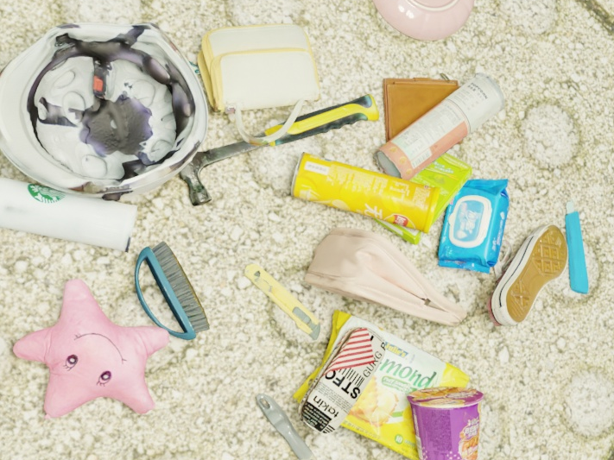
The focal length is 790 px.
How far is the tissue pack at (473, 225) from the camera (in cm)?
125.6
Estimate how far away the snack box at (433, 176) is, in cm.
124.5
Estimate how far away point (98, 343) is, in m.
1.016
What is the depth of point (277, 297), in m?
1.174
